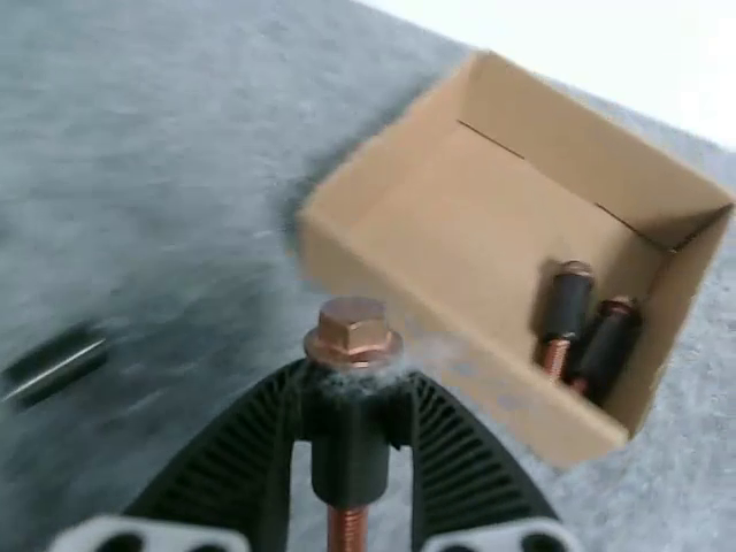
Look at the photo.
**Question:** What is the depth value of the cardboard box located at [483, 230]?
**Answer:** 28.3 cm

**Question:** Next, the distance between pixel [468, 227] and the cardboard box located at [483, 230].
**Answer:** 0.8 cm

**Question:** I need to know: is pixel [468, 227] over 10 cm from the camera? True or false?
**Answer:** true

